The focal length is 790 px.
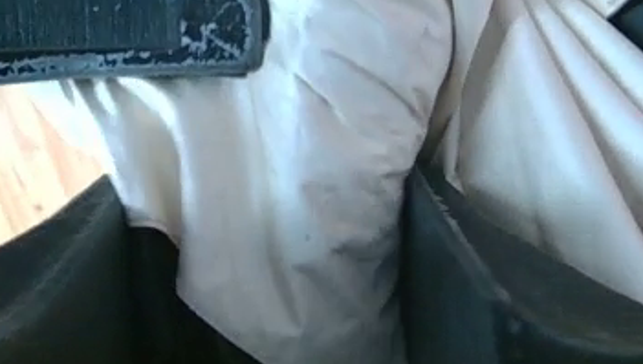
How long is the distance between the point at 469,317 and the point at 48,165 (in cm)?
16.5

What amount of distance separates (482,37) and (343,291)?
4.6 centimetres

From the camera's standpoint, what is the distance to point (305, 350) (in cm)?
12.3

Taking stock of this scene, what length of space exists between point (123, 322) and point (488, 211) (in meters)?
0.059

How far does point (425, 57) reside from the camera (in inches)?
4.69

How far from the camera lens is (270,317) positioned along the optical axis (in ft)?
0.398

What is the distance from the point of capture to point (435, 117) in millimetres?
127

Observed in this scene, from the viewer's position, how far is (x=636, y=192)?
128 mm

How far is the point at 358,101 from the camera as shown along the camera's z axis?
0.386 ft

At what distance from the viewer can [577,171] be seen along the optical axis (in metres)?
0.123

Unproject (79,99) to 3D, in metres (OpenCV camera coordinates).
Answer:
(-0.039, -0.013, 0.125)

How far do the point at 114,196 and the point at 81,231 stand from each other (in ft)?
0.052

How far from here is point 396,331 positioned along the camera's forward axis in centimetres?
13.2

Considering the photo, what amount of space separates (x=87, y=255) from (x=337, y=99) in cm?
4.3

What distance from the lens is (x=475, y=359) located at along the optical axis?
3.38 inches

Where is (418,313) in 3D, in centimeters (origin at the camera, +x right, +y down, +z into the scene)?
(1.4, 1.9, 11.8)

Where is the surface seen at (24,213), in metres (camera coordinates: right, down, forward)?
(-0.089, 0.009, 0.233)

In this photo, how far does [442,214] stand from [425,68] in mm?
23
